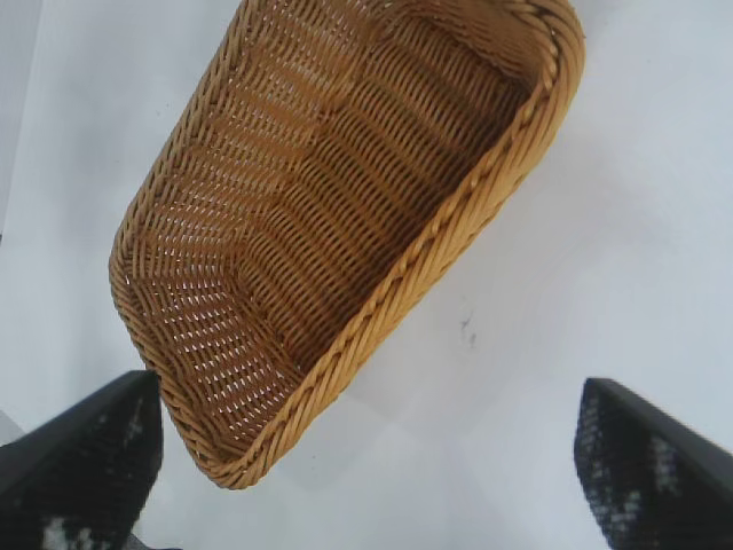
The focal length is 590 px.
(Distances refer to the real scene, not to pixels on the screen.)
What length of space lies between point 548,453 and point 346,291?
0.455 ft

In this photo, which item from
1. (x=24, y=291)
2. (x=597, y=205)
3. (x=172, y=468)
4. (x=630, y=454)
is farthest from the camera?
(x=24, y=291)

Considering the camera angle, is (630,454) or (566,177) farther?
(566,177)

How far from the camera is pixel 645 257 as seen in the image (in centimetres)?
26.0

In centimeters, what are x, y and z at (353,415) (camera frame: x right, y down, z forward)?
(-1.0, 8.9, 33.9)

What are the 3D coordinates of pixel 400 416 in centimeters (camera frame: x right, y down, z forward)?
(1.6, 8.5, 32.1)

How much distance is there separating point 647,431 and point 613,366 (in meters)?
0.179

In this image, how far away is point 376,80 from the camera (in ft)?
1.140

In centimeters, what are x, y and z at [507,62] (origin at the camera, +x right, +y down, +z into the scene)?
(6.9, -10.0, 29.7)

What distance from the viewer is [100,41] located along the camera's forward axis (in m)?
0.527

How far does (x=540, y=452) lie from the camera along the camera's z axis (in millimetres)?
278

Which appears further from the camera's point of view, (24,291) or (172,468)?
(24,291)

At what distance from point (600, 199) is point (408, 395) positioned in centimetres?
14.1

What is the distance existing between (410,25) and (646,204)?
0.166 metres

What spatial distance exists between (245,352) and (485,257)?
159 millimetres

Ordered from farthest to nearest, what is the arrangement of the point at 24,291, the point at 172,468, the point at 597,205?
the point at 24,291
the point at 172,468
the point at 597,205

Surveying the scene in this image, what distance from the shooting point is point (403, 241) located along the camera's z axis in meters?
0.325

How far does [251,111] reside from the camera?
340 mm

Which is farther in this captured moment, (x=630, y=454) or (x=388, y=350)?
(x=388, y=350)

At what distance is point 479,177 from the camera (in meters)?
0.226

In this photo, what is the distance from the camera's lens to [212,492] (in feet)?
1.312

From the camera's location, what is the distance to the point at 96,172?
1.677 ft

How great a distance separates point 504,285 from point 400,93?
0.127 m
